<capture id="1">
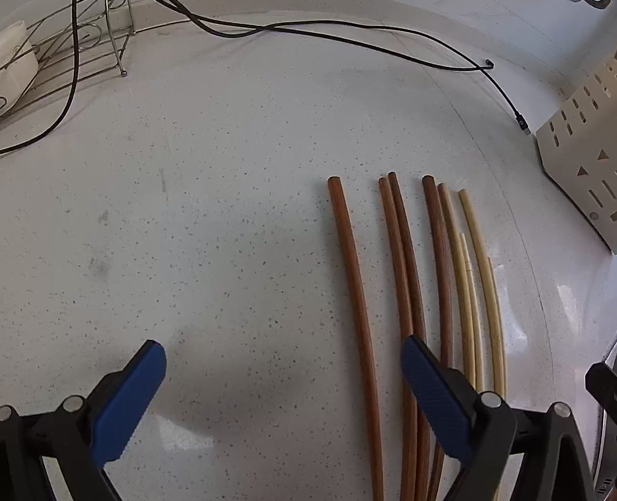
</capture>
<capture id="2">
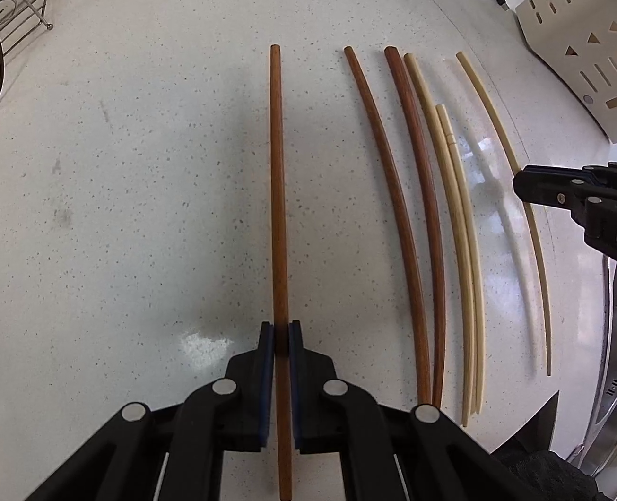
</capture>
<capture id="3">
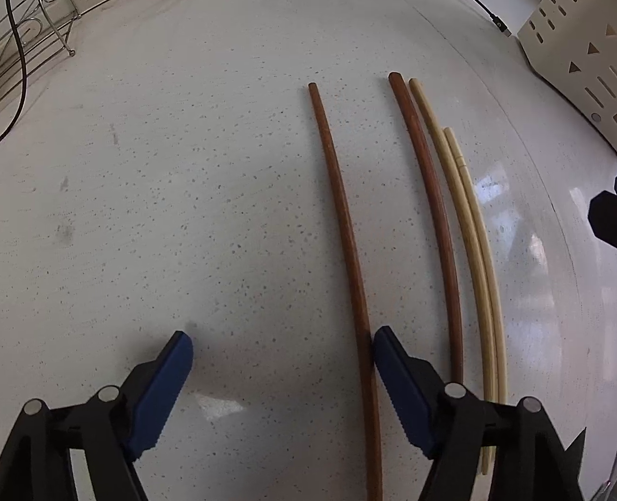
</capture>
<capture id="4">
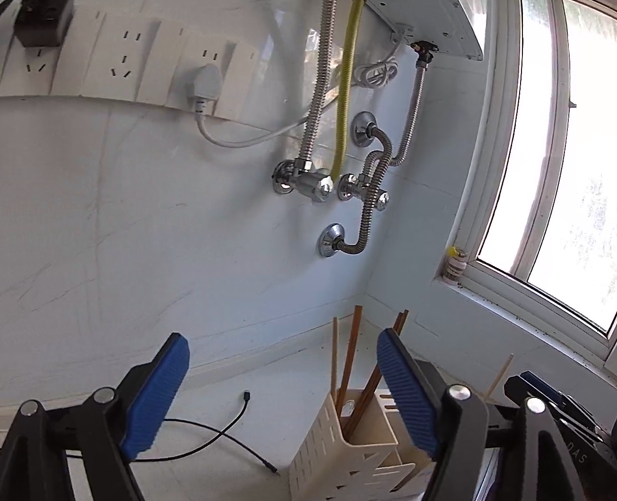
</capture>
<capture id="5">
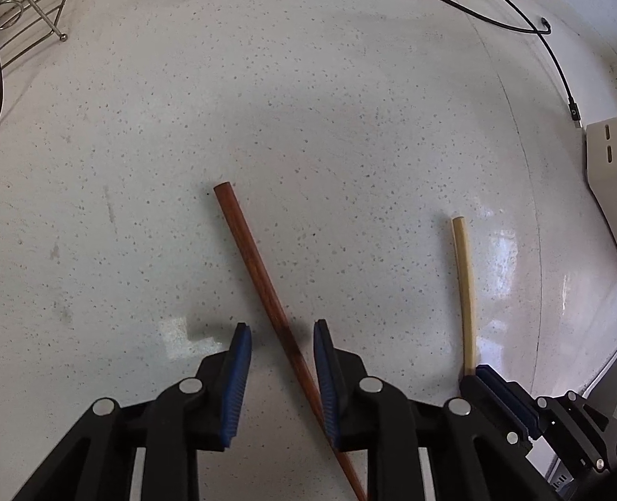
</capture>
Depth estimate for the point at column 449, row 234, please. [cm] 14.3 centimeters
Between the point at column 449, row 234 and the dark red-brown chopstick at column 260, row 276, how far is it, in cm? 10.0 centimeters
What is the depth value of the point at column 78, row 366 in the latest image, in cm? 11.1 centimeters
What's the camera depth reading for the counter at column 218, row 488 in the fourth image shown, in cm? 25.9 centimeters
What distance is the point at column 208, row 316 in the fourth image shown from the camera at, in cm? 39.5 centimeters
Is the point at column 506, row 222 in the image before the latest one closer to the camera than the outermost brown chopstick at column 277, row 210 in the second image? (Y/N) N
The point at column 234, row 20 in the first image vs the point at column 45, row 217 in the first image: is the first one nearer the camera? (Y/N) N
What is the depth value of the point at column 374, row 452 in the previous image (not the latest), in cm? 21.8 centimeters
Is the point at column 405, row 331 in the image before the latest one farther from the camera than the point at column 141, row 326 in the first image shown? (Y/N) Y
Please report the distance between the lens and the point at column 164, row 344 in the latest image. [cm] 12.0 centimeters
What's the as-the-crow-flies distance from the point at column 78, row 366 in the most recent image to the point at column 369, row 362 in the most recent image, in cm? 15.7 centimeters
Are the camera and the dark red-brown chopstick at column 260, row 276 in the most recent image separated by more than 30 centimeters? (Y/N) N
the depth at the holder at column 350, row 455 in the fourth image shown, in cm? 21.4 centimeters
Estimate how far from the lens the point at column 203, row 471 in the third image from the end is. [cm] 10.4 centimeters
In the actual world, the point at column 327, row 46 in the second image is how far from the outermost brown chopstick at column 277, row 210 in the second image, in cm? 10.6 centimeters
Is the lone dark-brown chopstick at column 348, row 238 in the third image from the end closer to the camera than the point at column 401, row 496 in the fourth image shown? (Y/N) Y
